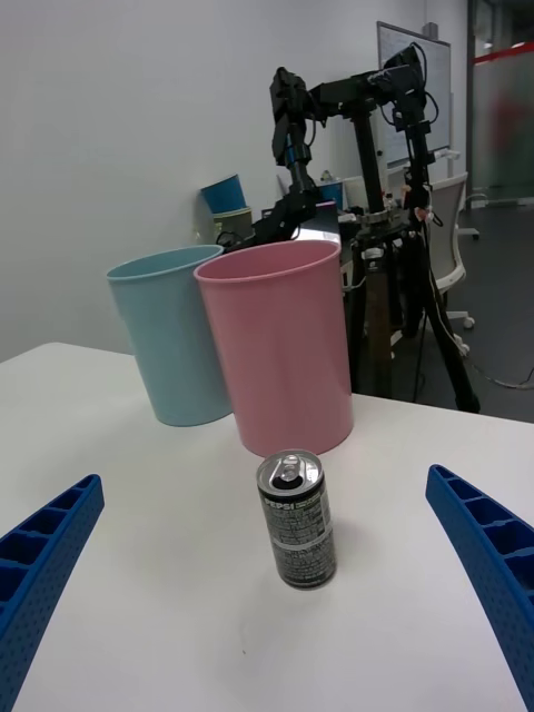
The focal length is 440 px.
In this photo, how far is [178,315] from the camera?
0.546 m

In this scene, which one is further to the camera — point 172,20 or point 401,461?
point 172,20

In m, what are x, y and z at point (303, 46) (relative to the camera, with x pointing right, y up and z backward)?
(0.253, 1.961, -2.698)

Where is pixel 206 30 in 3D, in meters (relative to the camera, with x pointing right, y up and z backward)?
(-0.270, 1.576, -2.064)

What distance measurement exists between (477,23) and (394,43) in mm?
3599

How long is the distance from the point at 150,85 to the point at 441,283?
5.483ft

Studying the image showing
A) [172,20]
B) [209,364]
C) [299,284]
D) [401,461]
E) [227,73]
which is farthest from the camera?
[227,73]

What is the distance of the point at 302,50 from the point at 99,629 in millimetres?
3198

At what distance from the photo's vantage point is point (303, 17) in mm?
2667

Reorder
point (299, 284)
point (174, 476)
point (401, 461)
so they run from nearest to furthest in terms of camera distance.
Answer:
1. point (299, 284)
2. point (401, 461)
3. point (174, 476)

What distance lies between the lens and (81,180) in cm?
165.1

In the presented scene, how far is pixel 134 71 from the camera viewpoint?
1.777 meters

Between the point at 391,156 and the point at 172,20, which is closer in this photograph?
the point at 172,20

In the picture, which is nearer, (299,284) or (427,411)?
(299,284)

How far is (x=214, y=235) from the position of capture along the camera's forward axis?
7.382 feet

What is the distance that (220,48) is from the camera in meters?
2.148

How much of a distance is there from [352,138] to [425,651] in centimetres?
361.9

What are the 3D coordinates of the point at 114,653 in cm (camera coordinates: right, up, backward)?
(-11.4, -22.5, -33.0)

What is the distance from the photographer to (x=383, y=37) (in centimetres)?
290.8

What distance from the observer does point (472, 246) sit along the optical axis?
431.1 cm

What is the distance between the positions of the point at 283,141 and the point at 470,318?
7.186 feet

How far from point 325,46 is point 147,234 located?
2052 millimetres

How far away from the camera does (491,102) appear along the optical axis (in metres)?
5.323
